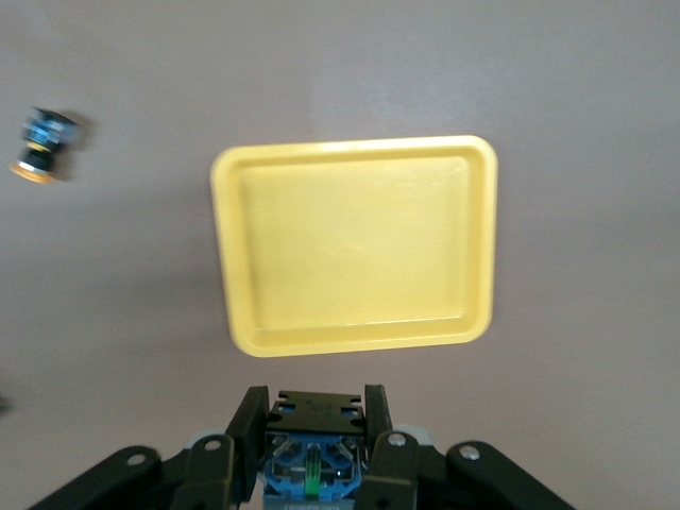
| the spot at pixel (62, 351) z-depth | 0.55 m |
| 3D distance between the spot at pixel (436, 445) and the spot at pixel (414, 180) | 0.39 m |
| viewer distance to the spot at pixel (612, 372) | 0.59 m |
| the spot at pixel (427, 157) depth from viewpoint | 0.50 m |
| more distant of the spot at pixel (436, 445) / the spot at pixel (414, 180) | the spot at pixel (436, 445) |
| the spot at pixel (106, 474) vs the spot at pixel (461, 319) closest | the spot at pixel (106, 474) |
